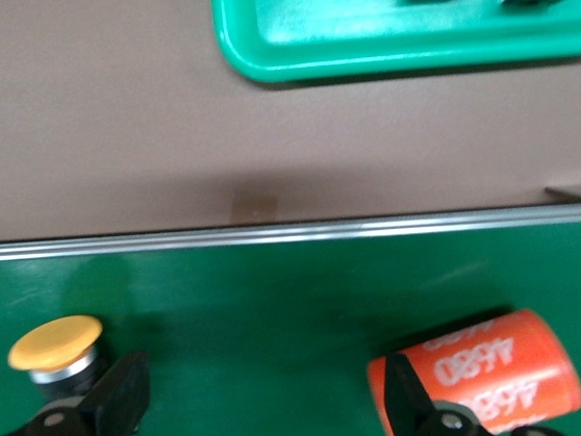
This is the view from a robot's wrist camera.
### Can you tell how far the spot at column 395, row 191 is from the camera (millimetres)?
257 millimetres.

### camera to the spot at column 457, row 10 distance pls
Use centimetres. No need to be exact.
23 centimetres.

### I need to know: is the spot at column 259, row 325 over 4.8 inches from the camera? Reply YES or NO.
YES.

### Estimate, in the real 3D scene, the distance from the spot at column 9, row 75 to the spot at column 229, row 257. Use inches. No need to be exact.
7 inches.

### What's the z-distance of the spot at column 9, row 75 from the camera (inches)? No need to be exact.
10 inches.

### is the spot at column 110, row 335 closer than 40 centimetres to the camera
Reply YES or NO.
YES.

